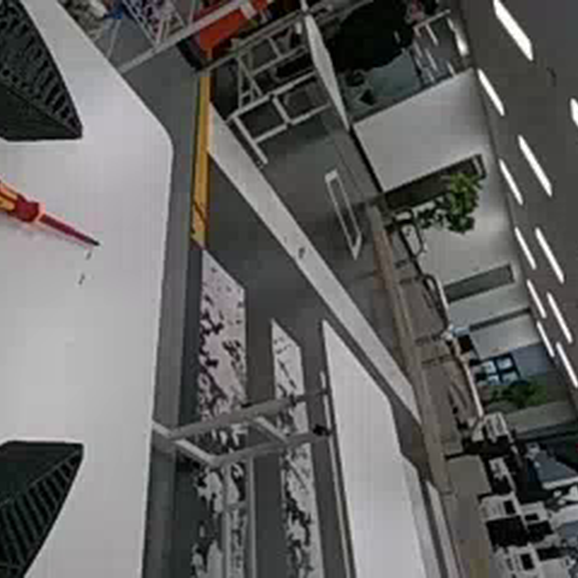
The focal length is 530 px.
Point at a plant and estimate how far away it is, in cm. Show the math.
Pixel: (449, 210)
Endpoints: (444, 228), (452, 173)
Size in the image = sqrt((452 - 444)^2 + (228 - 173)^2) = 56 px
Physical size: about 92.0 cm
Distance = focal length * physical size / size in the image = 530 * 92.0 / 56 = 870.7 cm
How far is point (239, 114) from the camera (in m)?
3.658
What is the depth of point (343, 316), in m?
4.646
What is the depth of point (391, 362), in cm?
604.5
